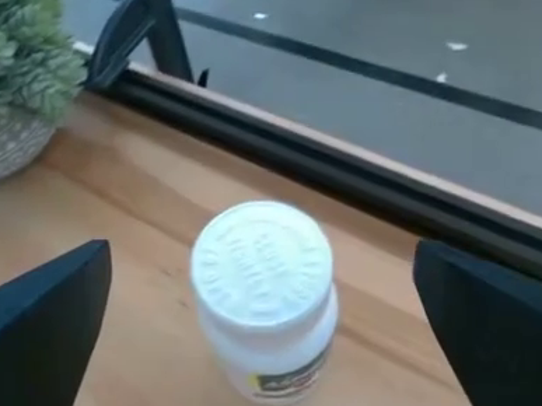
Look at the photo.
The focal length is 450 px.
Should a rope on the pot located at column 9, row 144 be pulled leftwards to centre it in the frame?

No

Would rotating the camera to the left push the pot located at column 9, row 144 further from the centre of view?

No

